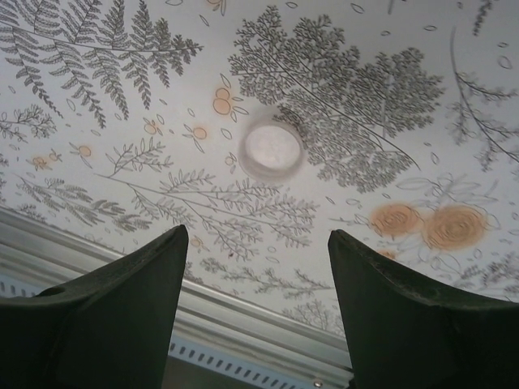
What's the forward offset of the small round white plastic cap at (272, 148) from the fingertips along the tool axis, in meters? Close to 0.074 m.
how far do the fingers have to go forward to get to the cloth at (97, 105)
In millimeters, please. 95 mm in the pointing direction.
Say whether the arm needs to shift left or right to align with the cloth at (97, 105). Left!
